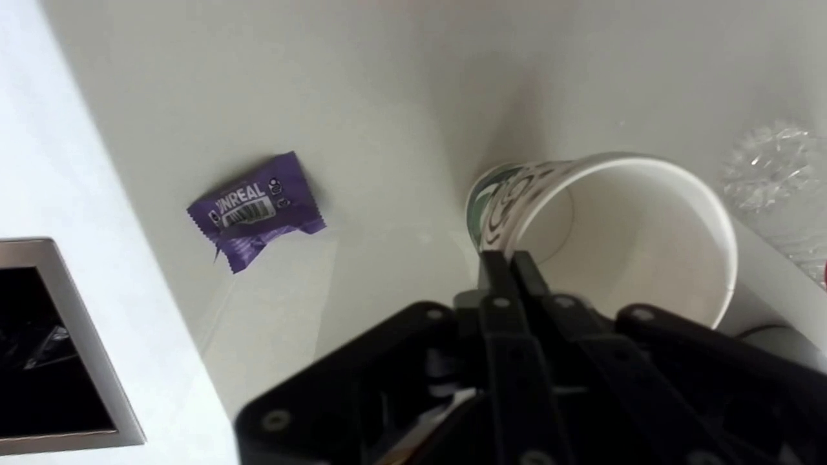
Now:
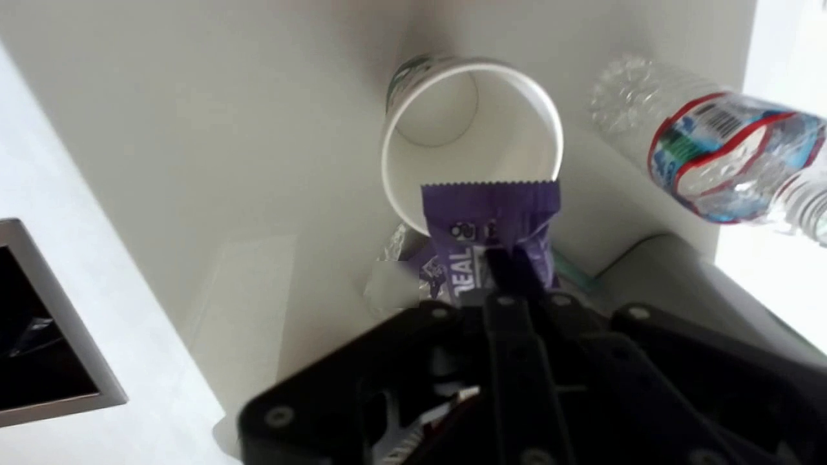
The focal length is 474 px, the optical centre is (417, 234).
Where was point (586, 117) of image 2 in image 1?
[715, 188]
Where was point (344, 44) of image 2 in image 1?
[449, 80]
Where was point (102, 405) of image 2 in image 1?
[117, 443]
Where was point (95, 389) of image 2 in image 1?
[112, 425]
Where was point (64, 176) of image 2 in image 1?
[108, 197]
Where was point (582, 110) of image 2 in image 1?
[712, 179]
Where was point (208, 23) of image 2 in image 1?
[296, 41]
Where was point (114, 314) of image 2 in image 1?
[141, 350]
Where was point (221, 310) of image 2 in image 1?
[260, 358]
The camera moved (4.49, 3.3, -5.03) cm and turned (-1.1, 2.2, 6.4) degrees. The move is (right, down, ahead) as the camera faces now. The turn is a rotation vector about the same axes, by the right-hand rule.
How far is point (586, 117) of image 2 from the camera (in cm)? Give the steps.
In image 1: (715, 188)
Lens distortion: small
With the camera's turn undone = (715, 188) rotated by (1.1, -2.2, -6.4) degrees = (684, 149)
Parallax in x = 684 - 586 = 98 px
Pixels from centre = 684 - 417 = 267 px
Depth = (focal length * move right - pixels from centre * move ahead) / parallax = (474 * 4.49 - 267 * (-5.03)) / 98 = (2128.26 - (-1343.01)) / 98 = 3471.27 / 98 = 35.4 cm
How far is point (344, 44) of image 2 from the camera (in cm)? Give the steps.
In image 1: (449, 80)
Lens distortion: small
With the camera's turn undone = (449, 80) rotated by (1.1, -2.2, -6.4) degrees = (413, 68)
Parallax in x = 413 - 344 = 69 px
Pixels from centre = 413 - 417 = -4 px
Depth = (focal length * move right - pixels from centre * move ahead) / parallax = (474 * 4.49 - (-4) * (-5.03)) / 69 = (2128.26 - 20.12) / 69 = 2108.14 / 69 = 30.6 cm
